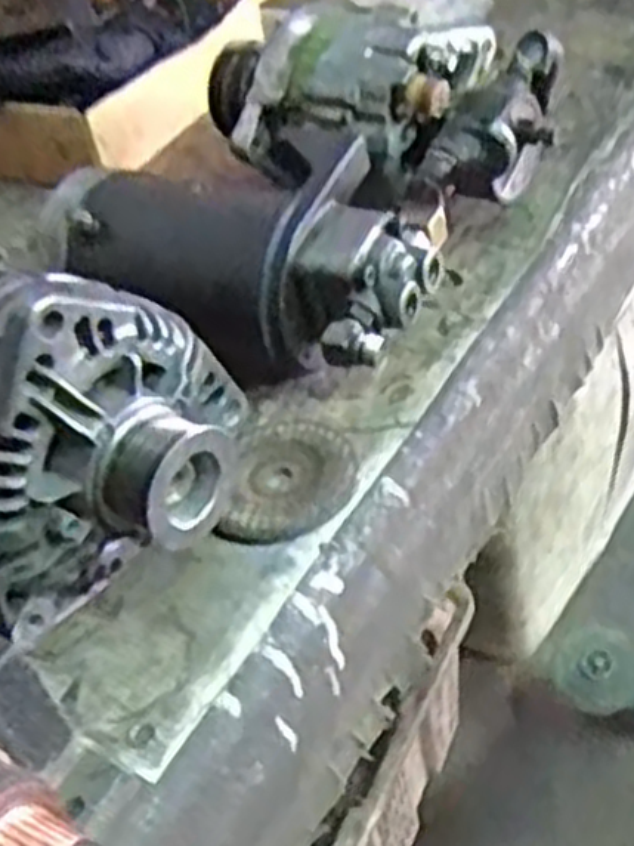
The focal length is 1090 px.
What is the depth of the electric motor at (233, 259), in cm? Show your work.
Endpoints: (66, 270), (443, 204)
Real size ≈ 24.6 cm
Apparent size = sqrt((443 - 66)^2 + (270 - 204)^2) = 383 px
Distance from the camera = focal length * real size / apparent size = 1090 * 24.6 / 383 = 70.0 cm
